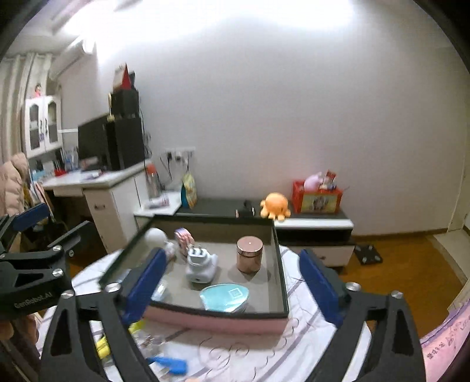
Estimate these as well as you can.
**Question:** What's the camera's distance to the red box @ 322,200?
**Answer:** It's 108.8 cm away.

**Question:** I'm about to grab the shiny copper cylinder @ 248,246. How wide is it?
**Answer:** Best guess: 4.2 cm.

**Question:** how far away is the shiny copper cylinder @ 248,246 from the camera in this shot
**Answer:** I'd say 30.2 cm.

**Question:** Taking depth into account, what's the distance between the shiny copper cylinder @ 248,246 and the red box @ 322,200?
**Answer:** Just about 97.2 cm.

